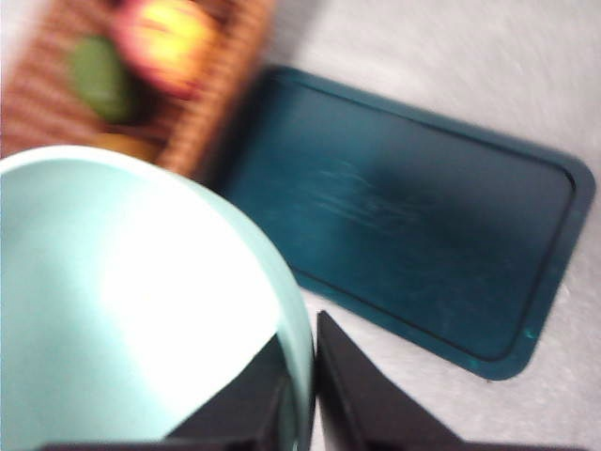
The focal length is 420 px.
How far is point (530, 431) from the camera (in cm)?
27.2
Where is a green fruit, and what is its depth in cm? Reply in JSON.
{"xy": [100, 79], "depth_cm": 33.7}
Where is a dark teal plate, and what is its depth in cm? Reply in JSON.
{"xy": [430, 223], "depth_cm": 31.0}
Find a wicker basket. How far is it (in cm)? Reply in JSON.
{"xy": [42, 113], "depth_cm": 38.4}
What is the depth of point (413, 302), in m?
0.30
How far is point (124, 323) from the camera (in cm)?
14.8
